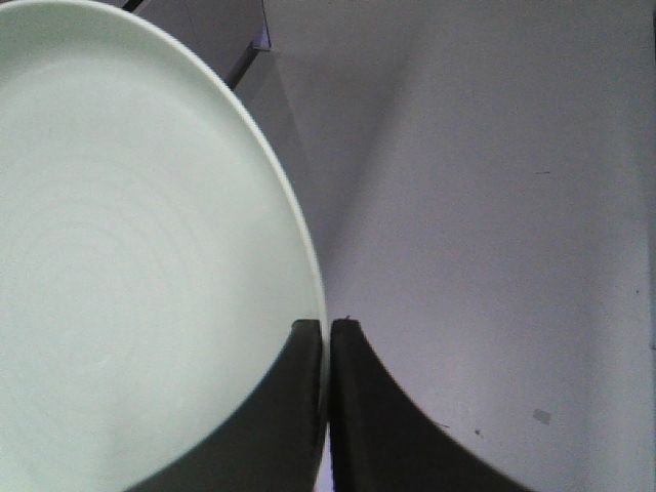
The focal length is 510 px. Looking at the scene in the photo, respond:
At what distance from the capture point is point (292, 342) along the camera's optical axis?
101 millimetres

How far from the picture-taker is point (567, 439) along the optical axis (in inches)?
38.24

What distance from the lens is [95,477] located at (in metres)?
0.155

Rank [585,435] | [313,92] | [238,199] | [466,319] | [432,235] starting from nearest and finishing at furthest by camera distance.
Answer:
[238,199]
[585,435]
[466,319]
[432,235]
[313,92]

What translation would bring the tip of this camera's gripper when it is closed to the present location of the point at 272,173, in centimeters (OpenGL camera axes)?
(-1.4, 4.4, -1.1)

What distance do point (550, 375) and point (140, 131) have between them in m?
1.086

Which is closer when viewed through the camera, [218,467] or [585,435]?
[218,467]

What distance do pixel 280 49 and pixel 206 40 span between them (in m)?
0.537

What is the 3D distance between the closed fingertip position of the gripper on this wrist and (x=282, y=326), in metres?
0.025

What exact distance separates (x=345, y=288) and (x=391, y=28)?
3.915ft

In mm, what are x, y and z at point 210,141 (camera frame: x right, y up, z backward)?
(-34, 26, -150)

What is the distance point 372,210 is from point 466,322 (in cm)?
41.1

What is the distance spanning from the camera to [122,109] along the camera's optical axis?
0.519 feet

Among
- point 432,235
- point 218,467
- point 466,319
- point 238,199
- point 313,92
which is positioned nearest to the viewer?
point 218,467

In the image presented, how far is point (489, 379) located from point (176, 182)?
1.034 m

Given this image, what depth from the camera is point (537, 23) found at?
186.8 cm

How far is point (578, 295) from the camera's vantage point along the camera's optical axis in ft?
3.806

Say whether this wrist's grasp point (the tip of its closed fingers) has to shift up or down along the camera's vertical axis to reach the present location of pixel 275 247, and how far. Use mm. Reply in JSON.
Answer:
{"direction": "up", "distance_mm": 25}

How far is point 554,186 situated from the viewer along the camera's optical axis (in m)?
1.378

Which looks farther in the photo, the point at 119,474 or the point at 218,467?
the point at 119,474

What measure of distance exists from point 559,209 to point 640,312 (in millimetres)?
322

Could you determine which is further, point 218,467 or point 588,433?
point 588,433

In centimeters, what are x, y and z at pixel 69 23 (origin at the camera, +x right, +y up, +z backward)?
(-7.7, 6.2, -15.3)

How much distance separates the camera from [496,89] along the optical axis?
65.34 inches

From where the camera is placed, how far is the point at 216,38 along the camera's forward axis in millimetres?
1535

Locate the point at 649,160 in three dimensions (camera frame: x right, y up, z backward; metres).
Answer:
(0.882, 0.189, -1.395)

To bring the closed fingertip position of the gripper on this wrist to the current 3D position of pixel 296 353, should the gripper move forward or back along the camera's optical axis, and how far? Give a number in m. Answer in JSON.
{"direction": "back", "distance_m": 0.022}
